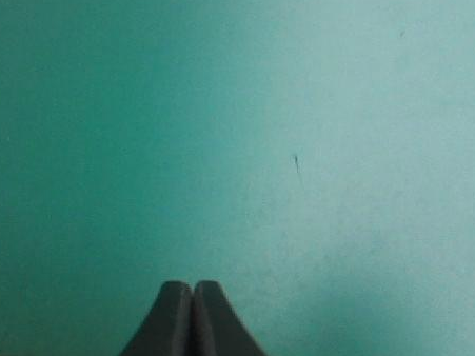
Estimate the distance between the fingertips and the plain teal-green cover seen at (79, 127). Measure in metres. 0.231 m.
